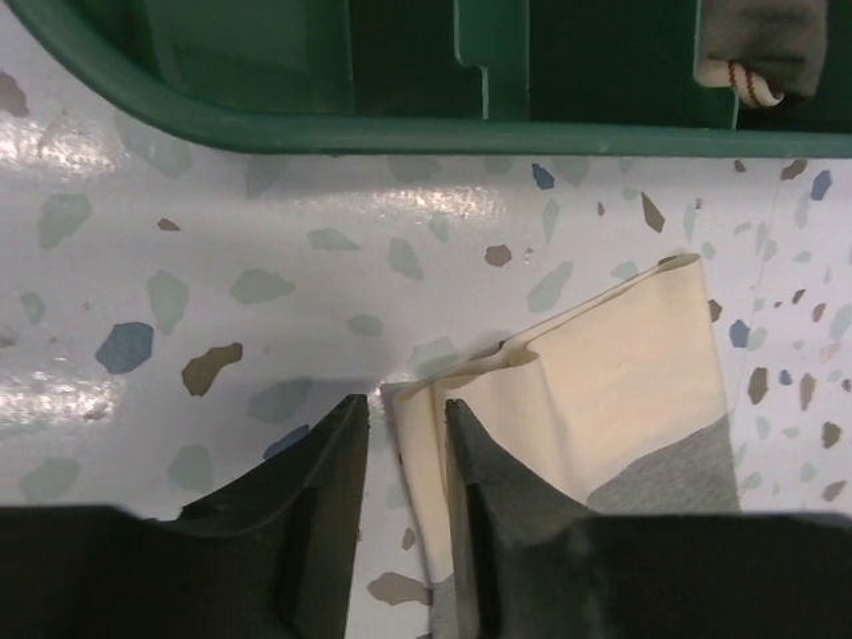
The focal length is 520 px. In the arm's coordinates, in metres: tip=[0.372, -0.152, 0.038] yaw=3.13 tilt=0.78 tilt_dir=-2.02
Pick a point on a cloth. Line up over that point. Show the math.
Cloth: at (605, 396)
Spot straight below the gripper: (379, 387)
Offset right in the image: about 0.096 m
Offset up in the image: about -0.014 m
Image right, in the arm's axes = (cos(yaw), sin(yaw)) = (cos(3.13), sin(3.13)) = (-1.000, 0.012)
Image up, in the arm's axes = (-sin(yaw), cos(yaw)) = (-0.012, -1.000)
Move = offset right * image right + offset up * image up = 0.096 * (-1.000, 0.012) + (-0.014) * (-0.012, -1.000) = (-0.096, 0.015) m
Goal = tip + move = (0.372, -0.152) + (-0.096, 0.015) = (0.276, -0.137) m
Distance to move = sqrt((-0.096)^2 + 0.015^2) = 0.097 m
Lined up already (within 0.02 m)? 0.097 >= 0.02, so no
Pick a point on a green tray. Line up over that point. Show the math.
Green tray: at (253, 76)
Spot straight below the gripper: (379, 387)
Offset right in the image: about -0.035 m
Offset up in the image: about 0.091 m
Image right, in the arm's axes = (cos(yaw), sin(yaw)) = (cos(3.13), sin(3.13)) = (-1.000, 0.012)
Image up, in the arm's axes = (-sin(yaw), cos(yaw)) = (-0.012, -1.000)
Move = offset right * image right + offset up * image up = -0.035 * (-1.000, 0.012) + 0.091 * (-0.012, -1.000) = (0.034, -0.091) m
Goal = tip + move = (0.372, -0.152) + (0.034, -0.091) = (0.406, -0.243) m
Distance to move = sqrt(0.034^2 + (-0.091)^2) = 0.097 m
Lined up already (within 0.02 m)? 0.097 >= 0.02, so no
